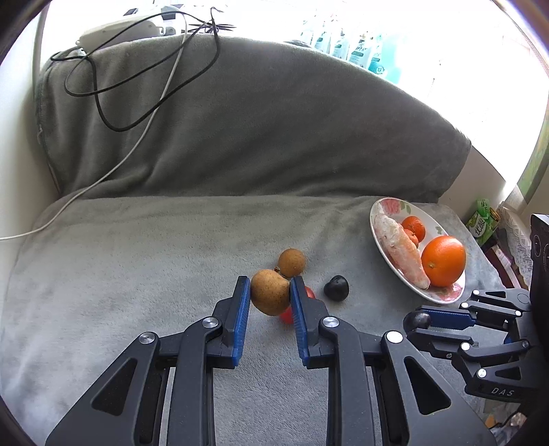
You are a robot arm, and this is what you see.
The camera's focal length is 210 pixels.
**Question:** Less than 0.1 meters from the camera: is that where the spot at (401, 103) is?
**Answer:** no

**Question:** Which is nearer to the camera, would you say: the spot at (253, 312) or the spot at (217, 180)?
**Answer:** the spot at (253, 312)

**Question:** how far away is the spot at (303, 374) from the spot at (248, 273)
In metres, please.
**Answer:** 0.101 meters

